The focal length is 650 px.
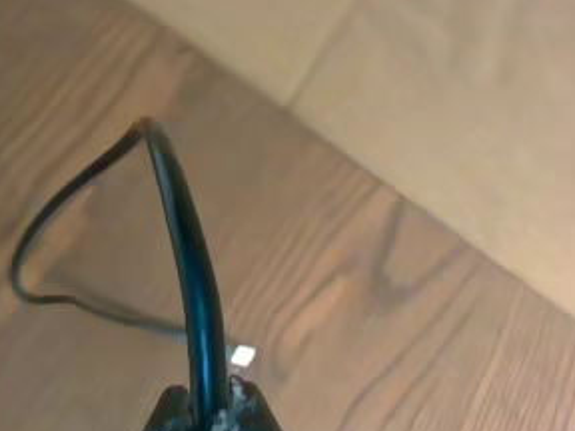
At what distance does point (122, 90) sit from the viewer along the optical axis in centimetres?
51.5

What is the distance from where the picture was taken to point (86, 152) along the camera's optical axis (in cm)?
48.4

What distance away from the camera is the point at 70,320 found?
0.431 m

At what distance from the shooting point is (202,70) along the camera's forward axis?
0.548 m

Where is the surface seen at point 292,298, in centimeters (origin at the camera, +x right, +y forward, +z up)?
(0.2, 49.3, -6.2)

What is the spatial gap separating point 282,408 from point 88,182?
217 mm

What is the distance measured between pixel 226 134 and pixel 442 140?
0.166 meters

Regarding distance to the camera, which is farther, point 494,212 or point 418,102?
point 494,212

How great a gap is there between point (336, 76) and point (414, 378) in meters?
0.234

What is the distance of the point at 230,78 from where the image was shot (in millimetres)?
554

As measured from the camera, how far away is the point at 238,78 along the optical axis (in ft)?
1.824

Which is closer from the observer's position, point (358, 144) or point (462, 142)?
point (462, 142)

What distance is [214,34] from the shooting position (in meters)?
0.534

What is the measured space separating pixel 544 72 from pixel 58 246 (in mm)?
338

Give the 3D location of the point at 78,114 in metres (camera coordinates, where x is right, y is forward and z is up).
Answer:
(-0.165, 0.494, 0.080)

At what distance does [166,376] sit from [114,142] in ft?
0.604

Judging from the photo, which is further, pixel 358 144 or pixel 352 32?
pixel 358 144

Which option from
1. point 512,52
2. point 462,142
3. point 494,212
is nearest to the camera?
point 512,52

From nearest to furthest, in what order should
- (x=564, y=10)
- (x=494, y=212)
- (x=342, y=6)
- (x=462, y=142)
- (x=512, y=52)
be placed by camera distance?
(x=564, y=10) < (x=512, y=52) < (x=342, y=6) < (x=462, y=142) < (x=494, y=212)

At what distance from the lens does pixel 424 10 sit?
0.429 meters

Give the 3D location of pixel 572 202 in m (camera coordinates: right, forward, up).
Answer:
(0.195, 0.481, 0.009)

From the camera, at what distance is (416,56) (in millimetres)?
457

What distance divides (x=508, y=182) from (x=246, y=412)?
44.3 cm
